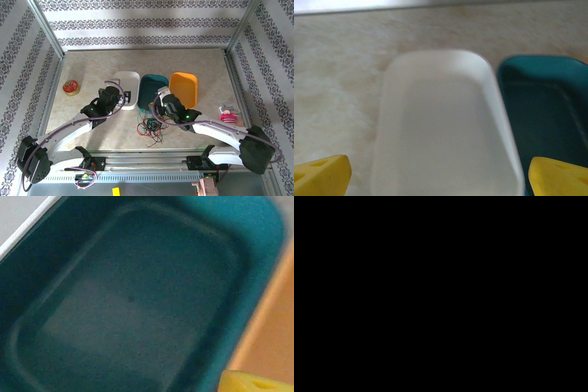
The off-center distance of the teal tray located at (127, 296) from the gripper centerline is 20 mm right.
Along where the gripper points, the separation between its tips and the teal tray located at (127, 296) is 154 mm.
